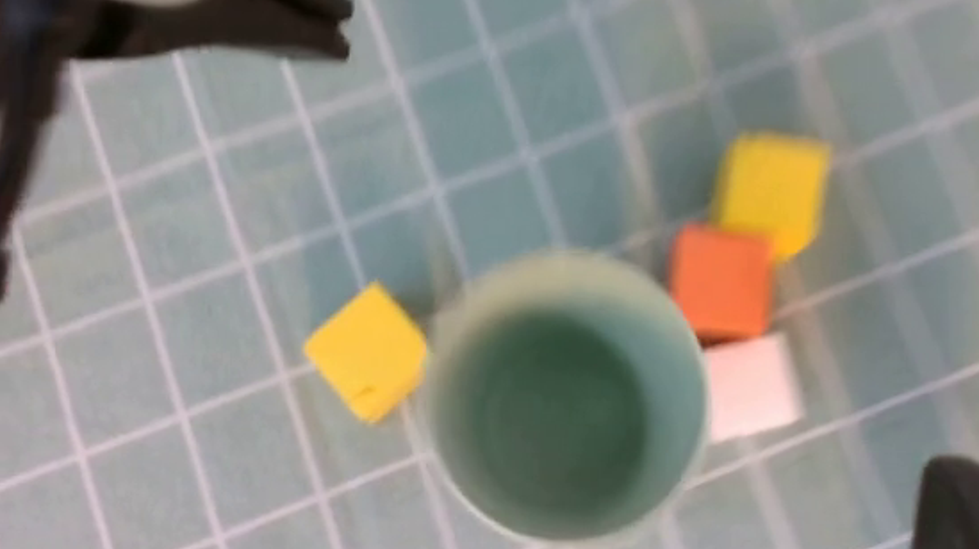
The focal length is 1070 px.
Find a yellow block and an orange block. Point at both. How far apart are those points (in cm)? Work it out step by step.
Yellow block: at (773, 191), depth ≈ 40.4 cm
Orange block: at (723, 282), depth ≈ 39.2 cm
Offset across the image ≈ 3.9 cm
Depth offset = 40.4 - 39.2 = 1.2 cm
Distance = √(offset across the image² + depth offset²) = √(3.9² + 1.2²) = 4.1 cm
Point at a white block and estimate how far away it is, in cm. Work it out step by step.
Location: (751, 387)
Edge pixels: (738, 343), (758, 433)
Span in the image = √((758 - 738)² + (433 - 343)²) = 92 px
Physical span ≈ 3.4 cm
Distance from the camera = focal length × physical span / span in the image = 1070 × 3.4 / 92 = 39.5 cm
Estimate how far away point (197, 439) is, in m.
0.41
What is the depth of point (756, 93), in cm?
44.7
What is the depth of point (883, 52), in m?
0.45
